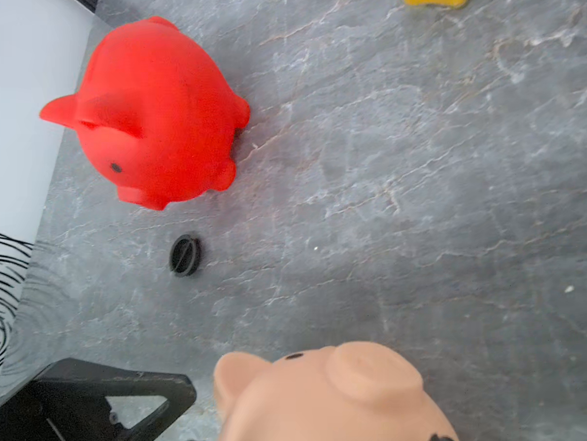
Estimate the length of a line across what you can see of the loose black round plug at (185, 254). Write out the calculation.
Real size ≈ 3.5 cm
Edge pixels: (183, 276), (188, 233)
Size in pixels = sqrt((188 - 183)^2 + (276 - 233)^2) = 43 px
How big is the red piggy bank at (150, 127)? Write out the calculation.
Real size ≈ 10.8 cm
Edge pixels: (102, 175), (215, 64)
Size in pixels = sqrt((215 - 102)^2 + (175 - 64)^2) = 158 px
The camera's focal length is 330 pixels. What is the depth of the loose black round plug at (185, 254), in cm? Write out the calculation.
Distance = focal length * real size / size in pixels = 330 * 3.5 / 43 = 26.9 cm
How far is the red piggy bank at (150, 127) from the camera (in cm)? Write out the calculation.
Distance = focal length * real size / size in pixels = 330 * 10.8 / 158 = 22.6 cm
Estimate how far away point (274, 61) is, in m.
0.275
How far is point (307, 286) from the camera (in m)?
0.219
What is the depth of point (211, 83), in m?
0.232
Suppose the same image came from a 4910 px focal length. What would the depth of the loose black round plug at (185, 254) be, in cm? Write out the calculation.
Distance = focal length * real size / size in pixels = 4910 * 3.5 / 43 = 399.7 cm
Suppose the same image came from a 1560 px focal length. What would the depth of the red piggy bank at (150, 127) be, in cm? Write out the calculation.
Distance = focal length * real size / size in pixels = 1560 * 10.8 / 158 = 106.6 cm
